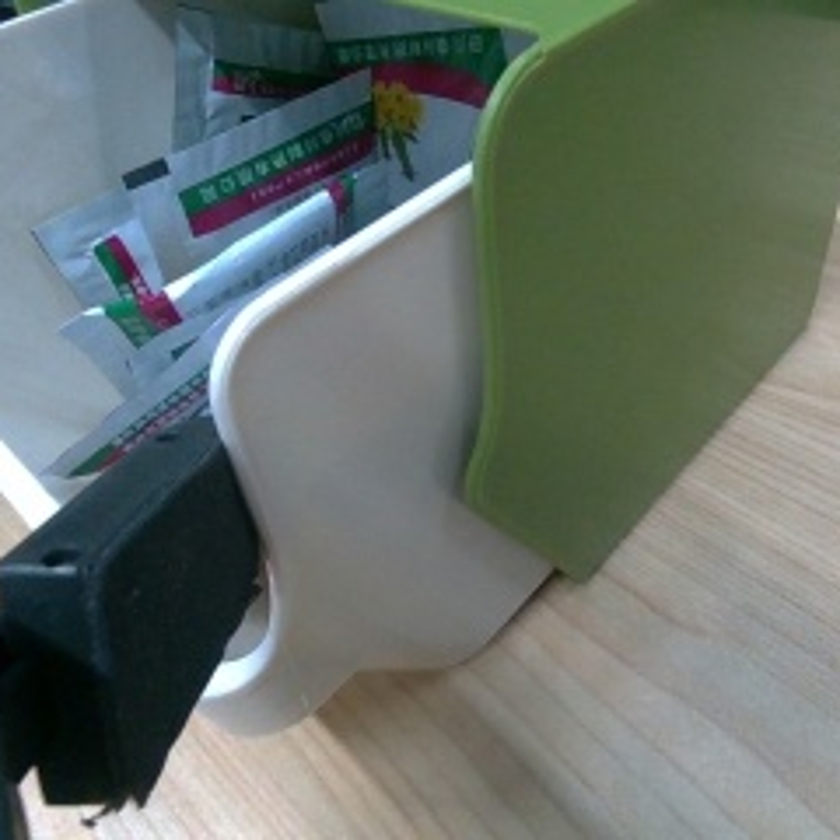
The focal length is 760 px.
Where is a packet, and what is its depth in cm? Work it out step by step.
Position in the image: (250, 61)
Edges: (176, 78), (334, 78)
Size in the image = 334 − 176 = 158 px
Physical size ≈ 3.8 cm
Distance = focal length × physical size ÷ size in the image = 760 × 3.8 ÷ 158 = 18.3 cm
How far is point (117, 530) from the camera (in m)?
0.062
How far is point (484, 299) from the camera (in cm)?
9.8
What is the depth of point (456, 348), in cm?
10.3
